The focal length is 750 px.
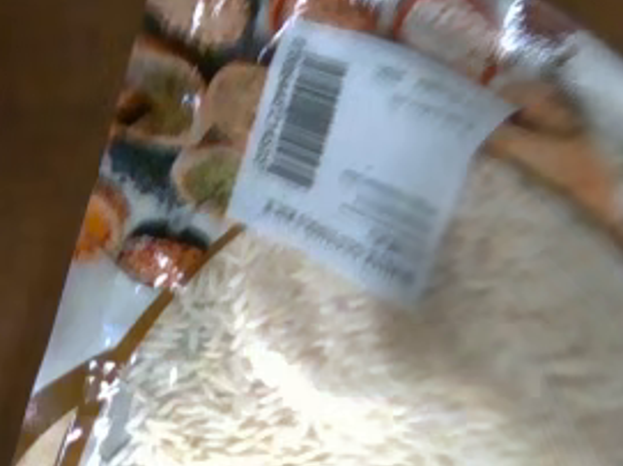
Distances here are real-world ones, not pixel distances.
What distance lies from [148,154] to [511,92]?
0.068m

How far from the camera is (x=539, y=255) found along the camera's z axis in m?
0.108

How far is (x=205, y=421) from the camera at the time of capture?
0.140 metres

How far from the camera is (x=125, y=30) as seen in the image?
18.4 centimetres

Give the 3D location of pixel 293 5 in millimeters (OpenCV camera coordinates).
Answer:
(-3, -39, 135)

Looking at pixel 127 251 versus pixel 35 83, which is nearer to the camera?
pixel 127 251

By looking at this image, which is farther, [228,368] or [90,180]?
[90,180]

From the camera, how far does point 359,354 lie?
0.124 metres

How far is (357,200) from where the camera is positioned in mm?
125

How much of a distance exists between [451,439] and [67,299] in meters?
0.078

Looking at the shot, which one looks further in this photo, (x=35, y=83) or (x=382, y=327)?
(x=35, y=83)

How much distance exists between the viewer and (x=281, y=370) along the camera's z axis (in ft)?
0.434

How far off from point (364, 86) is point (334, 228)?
0.95 inches

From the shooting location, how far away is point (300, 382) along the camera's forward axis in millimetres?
130

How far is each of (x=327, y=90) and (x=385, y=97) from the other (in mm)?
11

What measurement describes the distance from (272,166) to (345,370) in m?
0.038

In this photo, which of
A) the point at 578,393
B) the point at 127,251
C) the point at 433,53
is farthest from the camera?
the point at 127,251

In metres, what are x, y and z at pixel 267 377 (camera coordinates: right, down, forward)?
(-0.008, 0.026, 0.134)

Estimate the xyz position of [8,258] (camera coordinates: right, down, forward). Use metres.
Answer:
(-0.076, 0.007, 0.199)

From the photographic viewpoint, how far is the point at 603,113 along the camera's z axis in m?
0.115

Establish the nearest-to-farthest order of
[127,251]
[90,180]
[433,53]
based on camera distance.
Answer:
1. [433,53]
2. [127,251]
3. [90,180]

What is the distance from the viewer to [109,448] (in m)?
0.148

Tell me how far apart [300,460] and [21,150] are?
0.113 m
